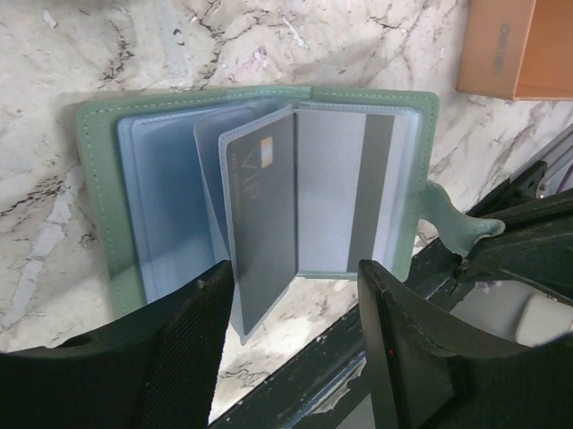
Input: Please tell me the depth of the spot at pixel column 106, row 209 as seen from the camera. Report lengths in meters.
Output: approximately 0.142 meters
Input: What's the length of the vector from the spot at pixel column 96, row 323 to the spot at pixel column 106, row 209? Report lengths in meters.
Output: approximately 0.055 meters
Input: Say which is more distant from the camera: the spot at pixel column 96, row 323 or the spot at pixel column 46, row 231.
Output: the spot at pixel column 96, row 323
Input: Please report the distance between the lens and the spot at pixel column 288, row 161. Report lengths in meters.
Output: approximately 0.163 meters
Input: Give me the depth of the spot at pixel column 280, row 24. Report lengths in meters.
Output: approximately 0.171 meters
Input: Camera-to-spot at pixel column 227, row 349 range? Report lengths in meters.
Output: approximately 0.222 meters
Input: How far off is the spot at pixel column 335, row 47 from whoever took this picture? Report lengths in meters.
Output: approximately 0.195 meters
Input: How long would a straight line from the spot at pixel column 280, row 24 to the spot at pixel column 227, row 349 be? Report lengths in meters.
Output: approximately 0.171 meters
